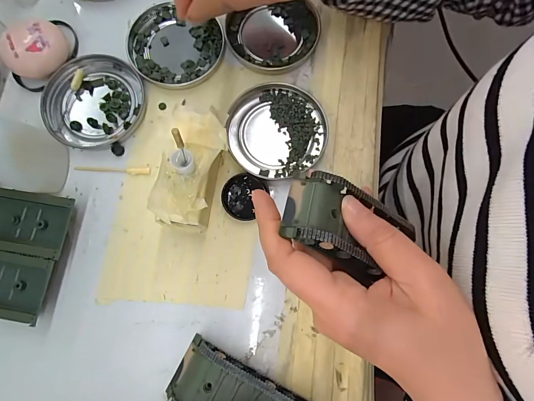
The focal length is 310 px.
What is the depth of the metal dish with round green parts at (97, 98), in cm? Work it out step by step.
Opposite edges: (39, 101), (146, 101)
True size ≈ 8.6 cm
Apparent size = 146 - 39 = 107 px
Distance from the camera = focal length × true size / apparent size = 310 × 8.6 / 107 = 24.9 cm
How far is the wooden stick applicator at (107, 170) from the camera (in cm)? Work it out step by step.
Opposite edges: (74, 169), (150, 170)
True size ≈ 5.9 cm
Apparent size = √((150 - 74)² + (170 - 169)²) = 76 px
Distance from the camera = focal length × true size / apparent size = 310 × 5.9 / 76 = 24.1 cm
